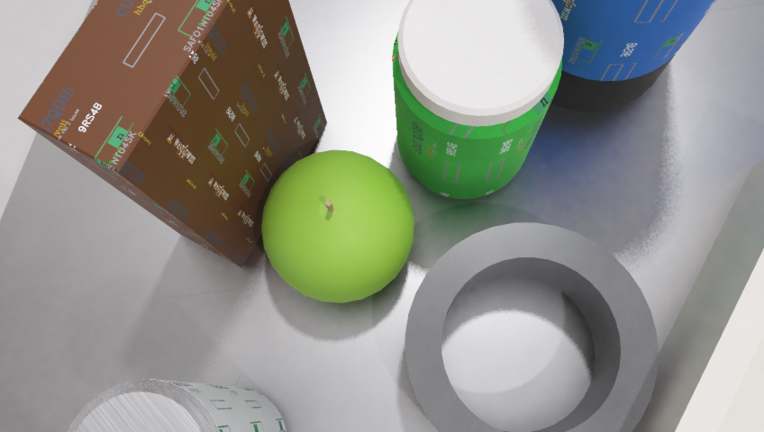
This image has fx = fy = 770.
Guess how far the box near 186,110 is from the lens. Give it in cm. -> 24.8 cm
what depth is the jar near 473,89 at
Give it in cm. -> 28.2 cm
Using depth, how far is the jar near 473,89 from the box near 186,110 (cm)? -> 10.4 cm
